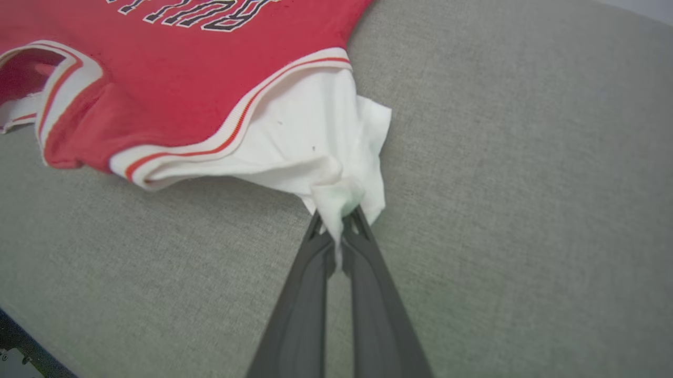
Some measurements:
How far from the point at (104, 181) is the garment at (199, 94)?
8.0 cm
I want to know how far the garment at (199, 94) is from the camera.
17.2 cm
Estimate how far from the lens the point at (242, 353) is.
12.5 cm
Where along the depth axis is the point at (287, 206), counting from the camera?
15.0 cm
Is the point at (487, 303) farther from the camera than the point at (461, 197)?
No
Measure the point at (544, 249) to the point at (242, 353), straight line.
17.6 cm
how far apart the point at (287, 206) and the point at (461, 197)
10.6 cm
